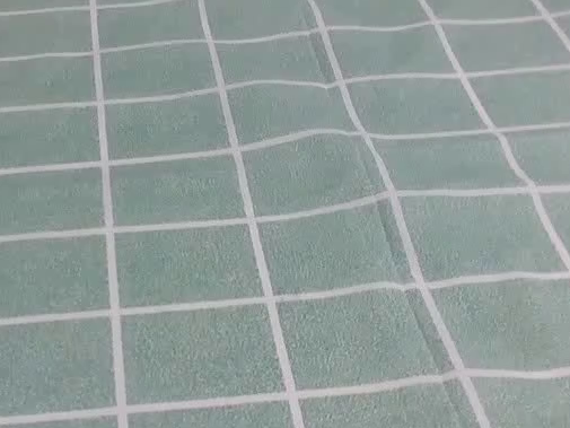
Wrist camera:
How far back from the lens is the surface at (476,162) (cm)? Roughly is fine.
=> 37 cm.
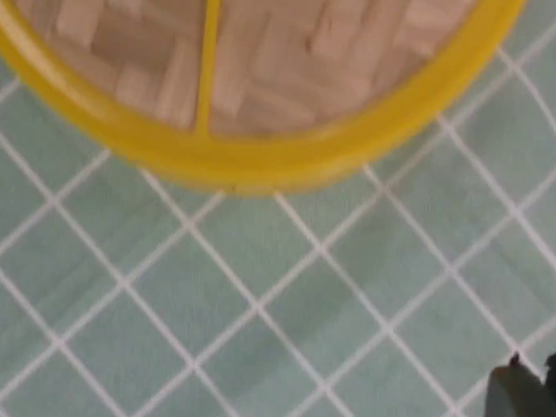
How far back from the lens is the lid @ (286,40) (cm)? Roughly is fine.
=> 26 cm.
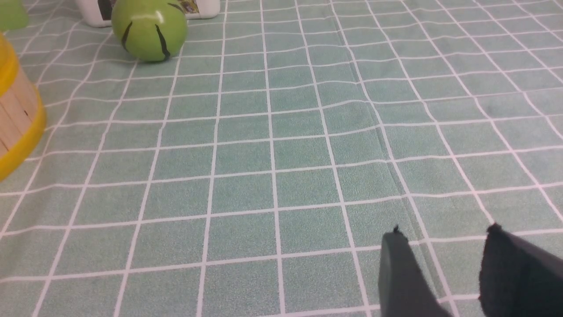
How far back from the lens is the surface at (309,79) (cm)? Roughly is fine.
=> 41 cm.
